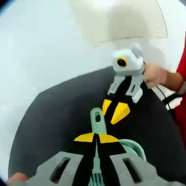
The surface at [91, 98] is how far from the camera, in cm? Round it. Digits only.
30

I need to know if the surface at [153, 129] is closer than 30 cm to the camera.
Yep.

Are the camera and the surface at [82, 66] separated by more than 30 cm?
Yep.

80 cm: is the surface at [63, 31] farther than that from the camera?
Nope.

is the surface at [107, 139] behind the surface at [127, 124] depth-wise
Nope.

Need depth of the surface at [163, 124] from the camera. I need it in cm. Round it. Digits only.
13

